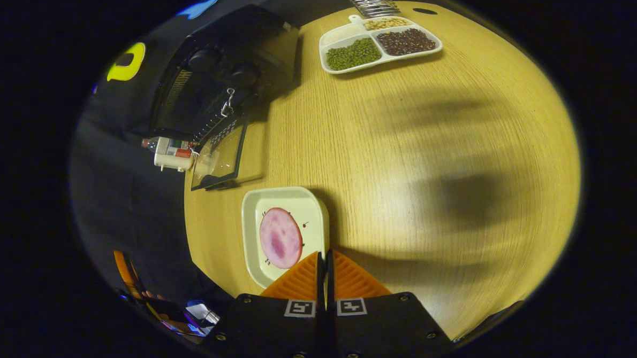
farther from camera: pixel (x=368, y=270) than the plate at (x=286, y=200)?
No
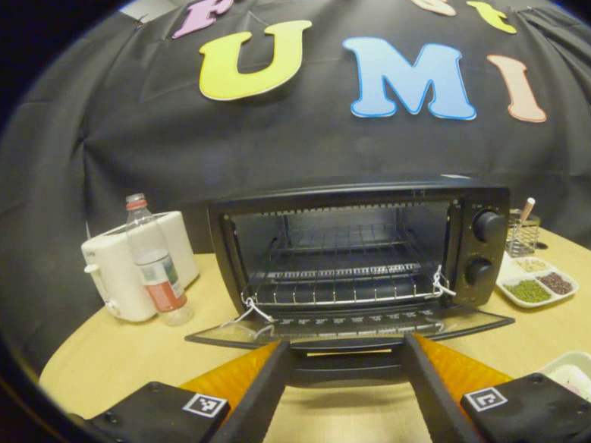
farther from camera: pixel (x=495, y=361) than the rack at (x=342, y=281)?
No
